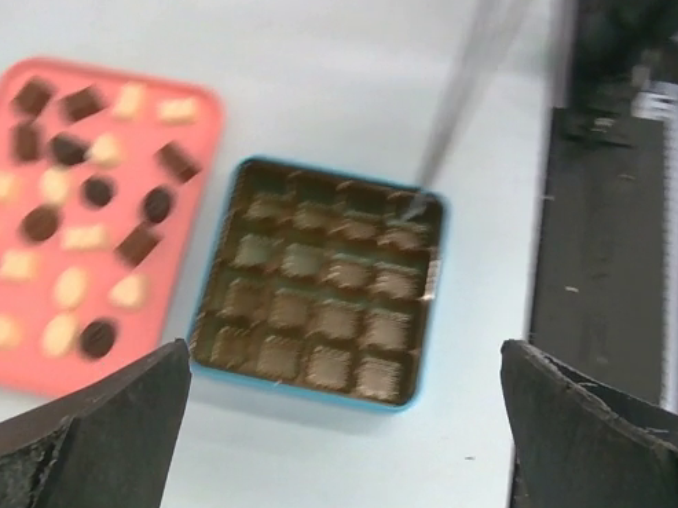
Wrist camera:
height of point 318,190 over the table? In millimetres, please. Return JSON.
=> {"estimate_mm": 33}
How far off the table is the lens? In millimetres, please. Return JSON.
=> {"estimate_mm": 459}
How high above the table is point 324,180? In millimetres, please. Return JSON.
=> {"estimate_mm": 49}
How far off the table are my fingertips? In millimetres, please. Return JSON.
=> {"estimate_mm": 310}
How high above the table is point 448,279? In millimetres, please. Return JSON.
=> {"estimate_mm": 0}
